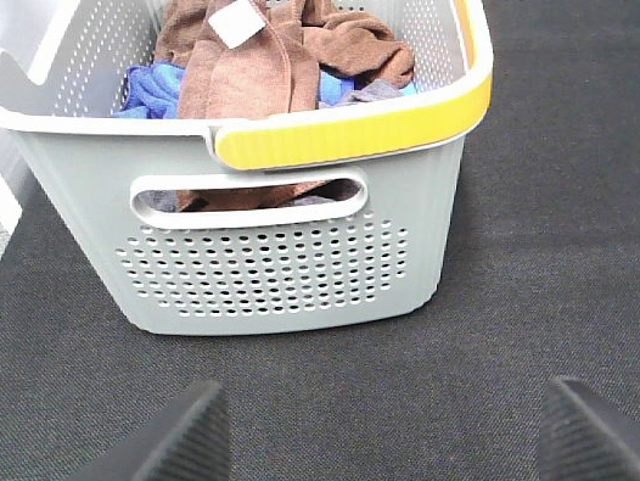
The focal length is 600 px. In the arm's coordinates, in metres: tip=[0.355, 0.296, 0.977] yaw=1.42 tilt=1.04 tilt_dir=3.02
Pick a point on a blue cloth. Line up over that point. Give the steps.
Blue cloth: pixel (147, 89)
Where the gripper would land: below the image
Error right in the image: about -0.191 m
Error up in the image: about 0.358 m
Image right, in the arm's axes = (cos(yaw), sin(yaw)) = (cos(1.42), sin(1.42)) = (0.150, 0.989)
Image up, in the arm's axes = (-sin(yaw), cos(yaw)) = (-0.989, 0.150)
Move = error right * image right + error up * image up = -0.191 * (0.150, 0.989) + 0.358 * (-0.989, 0.150) = (-0.383, -0.135) m
New position = tip + move = (0.355, 0.296) + (-0.383, -0.135) = (-0.028, 0.161) m
Distance to move = sqrt((-0.383)^2 + (-0.135)^2) = 0.406 m
Lined up before the move (within 0.02 m)? 0.406 >= 0.02, so no
